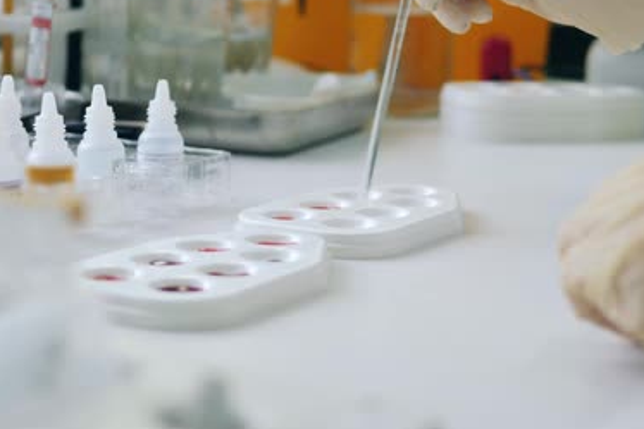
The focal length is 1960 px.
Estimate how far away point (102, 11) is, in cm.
137.0
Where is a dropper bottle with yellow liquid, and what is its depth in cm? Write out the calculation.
Pixel: (50, 152)
Edges: (49, 93), (50, 188)
Span in the image = sqrt((50 - 49)^2 + (188 - 93)^2) = 95 px
Actual span: about 5.0 cm
Depth = focal length * actual span / span in the image = 1960 * 5.0 / 95 = 103.2 cm
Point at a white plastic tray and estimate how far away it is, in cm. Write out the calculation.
Pixel: (207, 278)
Edges: (88, 288), (326, 266)
Span in the image = sqrt((326 - 88)^2 + (288 - 266)^2) = 239 px
Actual span: about 11.4 cm
Depth = focal length * actual span / span in the image = 1960 * 11.4 / 239 = 93.5 cm
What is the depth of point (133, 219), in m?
1.07
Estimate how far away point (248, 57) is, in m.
1.52
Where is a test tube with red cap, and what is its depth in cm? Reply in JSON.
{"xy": [42, 21], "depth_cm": 124.4}
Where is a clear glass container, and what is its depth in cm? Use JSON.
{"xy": [381, 24], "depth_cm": 160.7}
